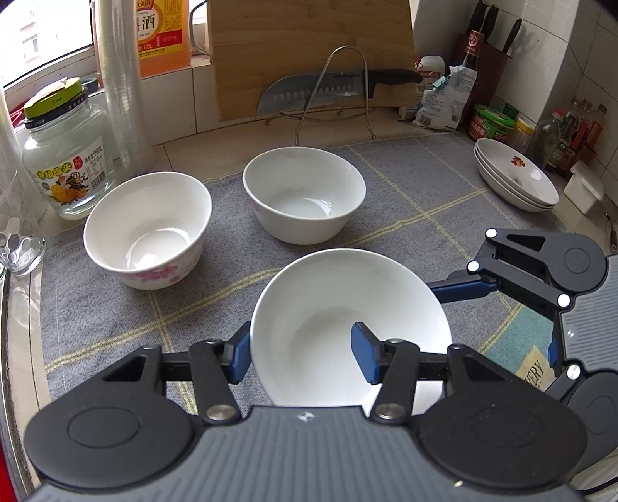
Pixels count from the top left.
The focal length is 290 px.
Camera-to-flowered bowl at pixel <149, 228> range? About 9.4 inches
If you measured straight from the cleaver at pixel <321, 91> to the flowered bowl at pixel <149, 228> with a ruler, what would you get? About 10.8 inches
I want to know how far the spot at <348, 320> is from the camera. About 7.1 inches
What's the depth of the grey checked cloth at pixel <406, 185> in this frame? About 13.8 inches
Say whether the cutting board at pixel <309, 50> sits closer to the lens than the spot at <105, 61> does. No
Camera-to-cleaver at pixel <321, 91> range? About 13.2 inches
